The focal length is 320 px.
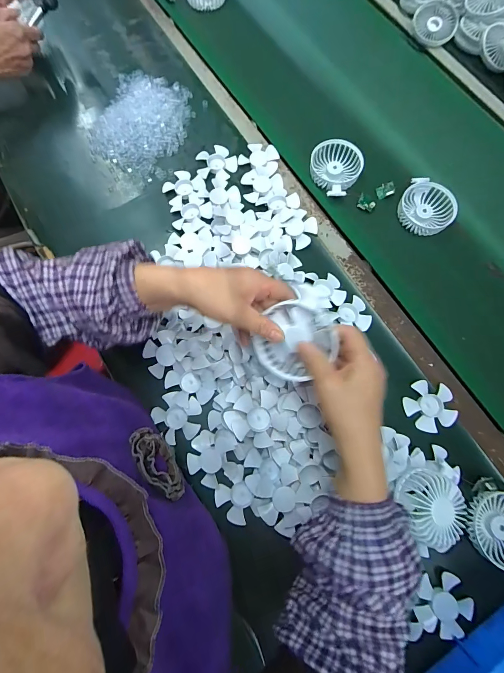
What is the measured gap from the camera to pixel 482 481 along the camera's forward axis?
42.9 centimetres

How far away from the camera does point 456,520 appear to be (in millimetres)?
395

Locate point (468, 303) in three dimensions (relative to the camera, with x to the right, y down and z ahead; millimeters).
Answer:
(360, -55, 534)

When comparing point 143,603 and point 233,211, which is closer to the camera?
point 143,603

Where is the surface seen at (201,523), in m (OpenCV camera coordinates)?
(-0.053, 0.199, 0.342)

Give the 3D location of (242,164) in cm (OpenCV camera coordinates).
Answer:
(-1.7, -30.8, 57.8)

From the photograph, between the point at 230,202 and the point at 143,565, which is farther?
the point at 230,202

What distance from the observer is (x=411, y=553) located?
27.3 cm

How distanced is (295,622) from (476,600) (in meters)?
0.278

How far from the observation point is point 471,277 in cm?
54.3

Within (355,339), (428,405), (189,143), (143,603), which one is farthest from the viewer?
(189,143)

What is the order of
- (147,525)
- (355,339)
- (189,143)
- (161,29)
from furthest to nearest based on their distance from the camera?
(161,29) > (189,143) > (355,339) > (147,525)

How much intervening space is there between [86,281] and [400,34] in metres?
0.871

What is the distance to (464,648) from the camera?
0.379m

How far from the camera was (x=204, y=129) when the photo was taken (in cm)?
60.3

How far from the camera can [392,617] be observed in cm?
26.4

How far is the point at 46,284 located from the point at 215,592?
0.330 metres

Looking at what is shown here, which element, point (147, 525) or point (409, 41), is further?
point (409, 41)

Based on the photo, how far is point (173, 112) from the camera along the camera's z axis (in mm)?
598

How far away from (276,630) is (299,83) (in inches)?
36.27

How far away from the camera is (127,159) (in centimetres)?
58.1

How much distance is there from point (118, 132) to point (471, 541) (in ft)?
2.755

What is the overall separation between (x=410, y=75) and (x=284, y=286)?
2.241 feet
